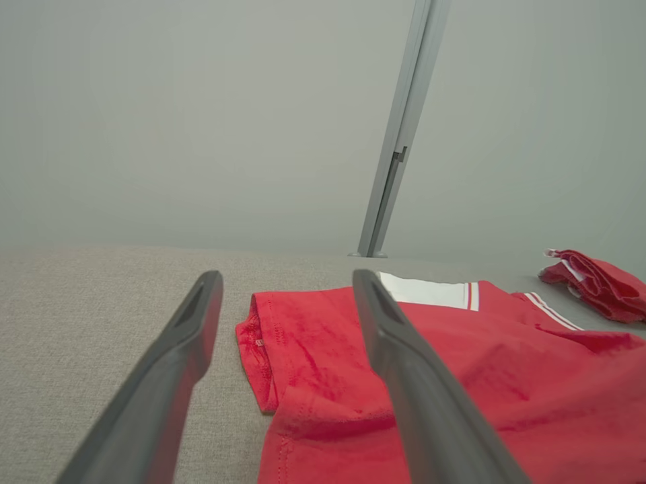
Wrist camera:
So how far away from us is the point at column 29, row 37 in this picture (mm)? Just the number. 505
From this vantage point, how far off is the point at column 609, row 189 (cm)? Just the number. 91.2
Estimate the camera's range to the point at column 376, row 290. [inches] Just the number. 3.8
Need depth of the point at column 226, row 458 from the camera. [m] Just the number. 0.204
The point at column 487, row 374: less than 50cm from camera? yes
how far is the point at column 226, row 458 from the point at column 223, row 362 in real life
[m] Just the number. 0.077
